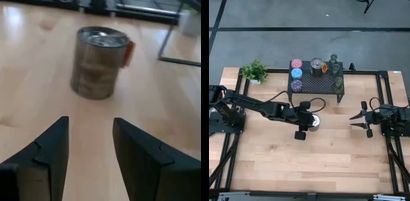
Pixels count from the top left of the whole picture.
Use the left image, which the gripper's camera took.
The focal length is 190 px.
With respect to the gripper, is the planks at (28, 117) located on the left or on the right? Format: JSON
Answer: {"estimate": "left"}
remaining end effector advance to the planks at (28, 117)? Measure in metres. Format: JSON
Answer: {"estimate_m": 0.137}
